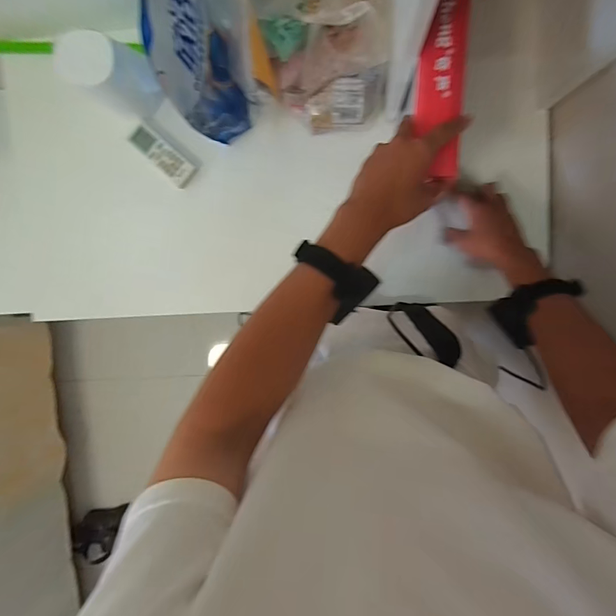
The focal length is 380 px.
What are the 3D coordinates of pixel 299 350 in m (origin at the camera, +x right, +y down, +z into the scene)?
(-0.007, 0.040, 0.360)

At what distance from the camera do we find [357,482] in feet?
0.875

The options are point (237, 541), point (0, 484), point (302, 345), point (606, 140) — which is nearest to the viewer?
point (237, 541)

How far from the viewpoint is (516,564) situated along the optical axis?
20.1 centimetres

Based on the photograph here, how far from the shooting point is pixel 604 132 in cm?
50.2

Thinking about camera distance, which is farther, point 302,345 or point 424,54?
point 424,54

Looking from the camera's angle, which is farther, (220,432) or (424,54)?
(424,54)

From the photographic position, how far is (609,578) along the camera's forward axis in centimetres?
18.4

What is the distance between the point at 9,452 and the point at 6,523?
0.253 metres

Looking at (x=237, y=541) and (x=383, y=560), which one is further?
(x=237, y=541)

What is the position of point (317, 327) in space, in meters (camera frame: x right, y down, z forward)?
(0.010, 0.019, 0.367)

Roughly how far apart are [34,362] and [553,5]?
1.560 metres

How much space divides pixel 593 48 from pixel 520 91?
155mm

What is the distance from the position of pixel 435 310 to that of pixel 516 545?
35.3 centimetres

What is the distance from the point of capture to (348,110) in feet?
1.858

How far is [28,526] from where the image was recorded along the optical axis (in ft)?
4.473

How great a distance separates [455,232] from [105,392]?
142.1cm

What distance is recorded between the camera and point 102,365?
4.812ft

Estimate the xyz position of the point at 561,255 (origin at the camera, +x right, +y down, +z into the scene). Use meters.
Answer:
(0.397, -0.082, 0.584)

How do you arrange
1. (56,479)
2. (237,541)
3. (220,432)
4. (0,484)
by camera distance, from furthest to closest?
(56,479)
(0,484)
(220,432)
(237,541)

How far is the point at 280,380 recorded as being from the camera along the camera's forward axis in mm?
352

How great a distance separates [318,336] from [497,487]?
0.188 meters

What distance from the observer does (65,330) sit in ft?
4.628
